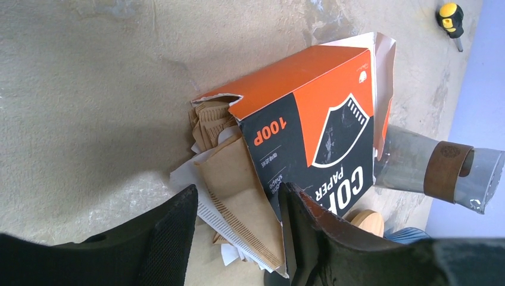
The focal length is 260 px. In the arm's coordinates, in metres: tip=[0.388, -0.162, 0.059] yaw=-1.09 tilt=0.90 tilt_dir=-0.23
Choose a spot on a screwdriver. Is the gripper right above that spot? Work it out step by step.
Screwdriver: at (449, 15)
Going straight down, the gripper lands at: (242, 187)
Offset right in the picture ≈ 0.402 m
Offset up in the picture ≈ 0.169 m
Picture right, in the arm's axes = (cos(yaw), sin(yaw)) = (cos(-1.09), sin(-1.09)) = (0.462, -0.887)
Picture up, in the arm's axes = (-sin(yaw), cos(yaw)) = (0.887, 0.462)
Move = offset right * picture right + offset up * picture up = 0.402 * (0.462, -0.887) + 0.169 * (0.887, 0.462) = (0.336, -0.278) m
New position = tip + move = (0.388, -0.162) + (0.336, -0.278) = (0.724, -0.440) m
Length of the move = sqrt(0.336^2 + (-0.278)^2) = 0.436 m
Lined up (within 0.02 m)? 0.436 >= 0.02, so no
